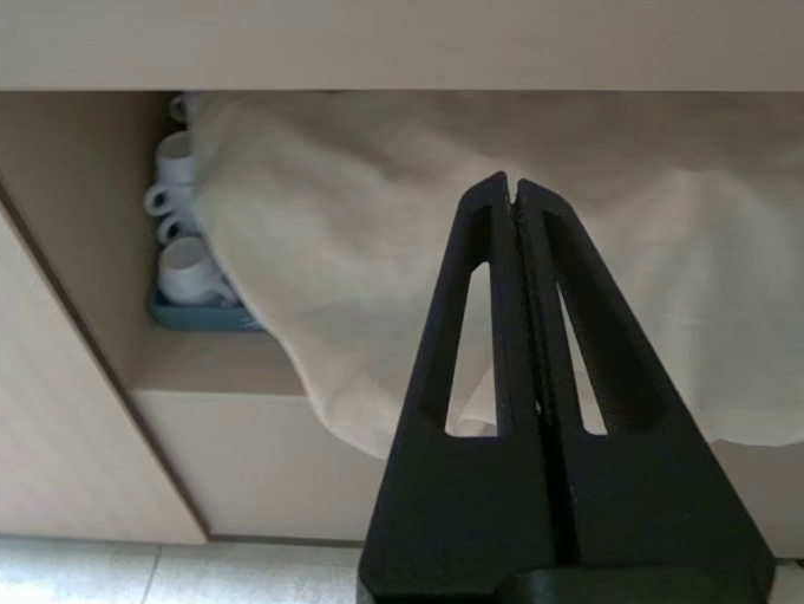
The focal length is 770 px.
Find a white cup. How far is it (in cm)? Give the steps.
Pixel: (190, 278)
Edges: (195, 304), (197, 239)
Size in pixels = sqrt((197 - 195)^2 + (304 - 239)^2) = 65 px
Real size: about 7.3 cm
Depth = focal length * real size / size in pixels = 770 * 7.3 / 65 = 86.5 cm
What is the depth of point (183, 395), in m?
0.827
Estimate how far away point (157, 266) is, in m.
0.883
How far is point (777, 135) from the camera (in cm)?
74.8
